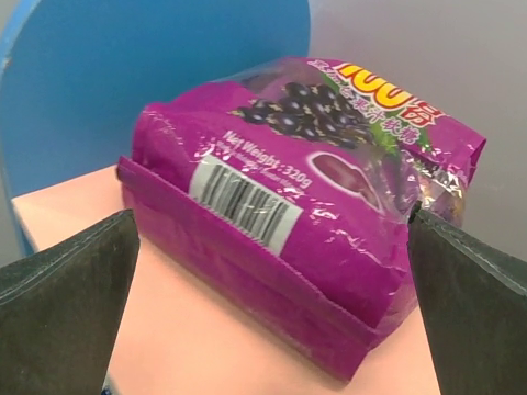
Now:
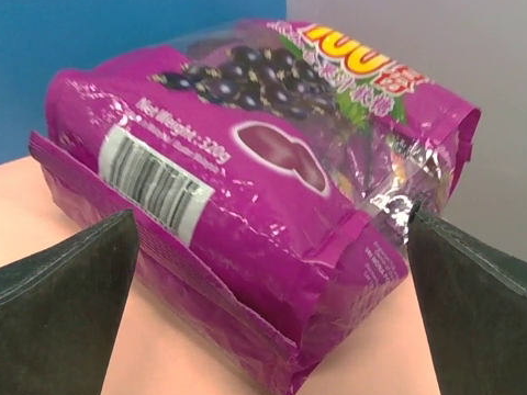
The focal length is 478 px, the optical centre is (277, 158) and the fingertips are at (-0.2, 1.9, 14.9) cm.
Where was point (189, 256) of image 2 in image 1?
[279, 264]
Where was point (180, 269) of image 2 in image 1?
[267, 275]
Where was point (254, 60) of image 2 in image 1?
[305, 96]
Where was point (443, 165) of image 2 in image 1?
[462, 186]
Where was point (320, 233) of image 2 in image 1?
[386, 244]
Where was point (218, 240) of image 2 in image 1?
[306, 251]
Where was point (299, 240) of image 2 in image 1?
[375, 250]
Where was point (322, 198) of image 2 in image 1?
[381, 215]
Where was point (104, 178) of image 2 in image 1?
[196, 198]
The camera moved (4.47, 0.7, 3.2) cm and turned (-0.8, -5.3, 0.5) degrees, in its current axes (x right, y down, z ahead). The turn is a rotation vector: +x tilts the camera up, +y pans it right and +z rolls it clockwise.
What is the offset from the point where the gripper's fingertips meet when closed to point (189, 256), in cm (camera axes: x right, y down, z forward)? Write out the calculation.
In image 1: (279, 264)
Lens distortion: small
Corrected for the turn = (279, 264) rotated by (0.8, 5.3, -0.5) degrees = (324, 257)
Parallax in x = 324 - 189 = 135 px
Pixels from centre = 324 - 277 = 47 px
Depth = (focal length * move right - pixels from centre * move ahead) / parallax = (478 * 4.47 - 47 * 3.2) / 135 = (2136.66 - 150.4) / 135 = 1986.26 / 135 = 14.7 cm
Right of the camera = (x - centre x) * depth / focal length = (189 - 277) * 14.7 / 478 = -2.7 cm
Down from the camera = (y - centre y) * depth / focal length = (256 - 158) * 14.7 / 478 = 3.0 cm
From the fingertips = (right, down, depth) - fingertips = (-2.7, 3.0, 14.7) - (-0.2, 1.9, 14.9) = (-2.5, 1.1, -0.2) cm
Is that point where the fingertips would close? maybe
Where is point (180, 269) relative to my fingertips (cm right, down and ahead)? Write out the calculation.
In image 1: (267, 275)
Lens distortion: small
Corrected for the turn = (267, 275) rotated by (0.8, 5.3, -0.5) degrees = (312, 268)
Parallax in x = 312 - 180 = 132 px
Pixels from centre = 312 - 277 = 35 px
Depth = (focal length * move right - pixels from centre * move ahead) / parallax = (478 * 4.47 - 35 * 3.2) / 132 = (2136.66 - 112) / 132 = 2024.66 / 132 = 15.3 cm
Right of the camera = (x - centre x) * depth / focal length = (180 - 277) * 15.3 / 478 = -3.1 cm
Down from the camera = (y - centre y) * depth / focal length = (269 - 158) * 15.3 / 478 = 3.6 cm
From the fingertips = (right, down, depth) - fingertips = (-3.1, 3.6, 15.3) - (-0.2, 1.9, 14.9) = (-2.9, 1.7, 0.4) cm
Is that point where the fingertips would close? maybe
